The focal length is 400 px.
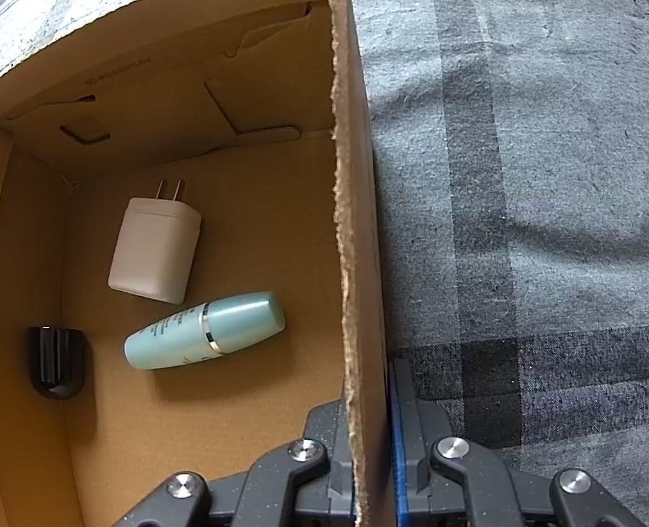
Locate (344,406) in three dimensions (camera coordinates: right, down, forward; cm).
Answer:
(0.4, 3.6, 9.6)

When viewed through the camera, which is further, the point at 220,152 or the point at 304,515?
the point at 220,152

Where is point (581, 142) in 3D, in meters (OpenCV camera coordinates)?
(0.138, -0.068, 0.175)

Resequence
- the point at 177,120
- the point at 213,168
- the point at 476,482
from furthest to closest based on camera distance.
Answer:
1. the point at 213,168
2. the point at 177,120
3. the point at 476,482

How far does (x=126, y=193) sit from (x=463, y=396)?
227 mm

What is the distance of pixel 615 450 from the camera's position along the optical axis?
140 millimetres

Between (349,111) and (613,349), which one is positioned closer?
(349,111)

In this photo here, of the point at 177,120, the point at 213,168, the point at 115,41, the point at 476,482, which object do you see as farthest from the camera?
the point at 213,168

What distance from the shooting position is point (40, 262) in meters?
0.209

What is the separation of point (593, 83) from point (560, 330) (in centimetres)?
15.2

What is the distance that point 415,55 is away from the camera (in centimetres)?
20.6

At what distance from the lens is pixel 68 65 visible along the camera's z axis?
0.444ft

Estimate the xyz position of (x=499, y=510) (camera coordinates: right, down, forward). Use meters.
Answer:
(0.030, 0.044, 0.055)

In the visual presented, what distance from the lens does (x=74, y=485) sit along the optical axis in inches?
7.86

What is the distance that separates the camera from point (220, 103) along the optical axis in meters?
0.181

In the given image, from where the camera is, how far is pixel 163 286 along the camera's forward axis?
18.3 cm

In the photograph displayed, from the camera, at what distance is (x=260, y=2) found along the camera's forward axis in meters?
0.120

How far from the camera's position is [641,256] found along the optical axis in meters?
0.157

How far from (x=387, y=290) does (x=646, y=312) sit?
137mm

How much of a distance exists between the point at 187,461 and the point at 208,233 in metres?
0.126

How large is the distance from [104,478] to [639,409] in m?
0.312

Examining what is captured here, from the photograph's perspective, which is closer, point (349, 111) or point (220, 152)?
point (349, 111)

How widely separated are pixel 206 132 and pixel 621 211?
22.8cm
